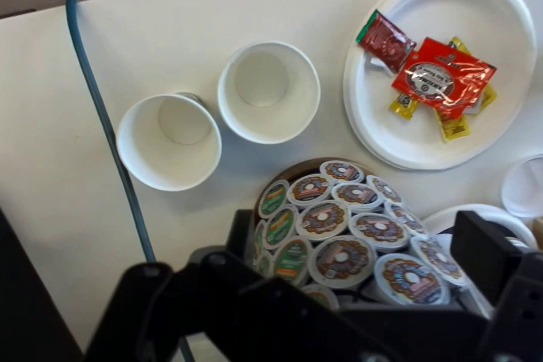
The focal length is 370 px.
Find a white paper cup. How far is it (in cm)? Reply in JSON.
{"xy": [268, 83], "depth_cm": 41.9}
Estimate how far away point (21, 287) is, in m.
0.452
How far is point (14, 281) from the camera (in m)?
0.443
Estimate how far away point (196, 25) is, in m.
0.396
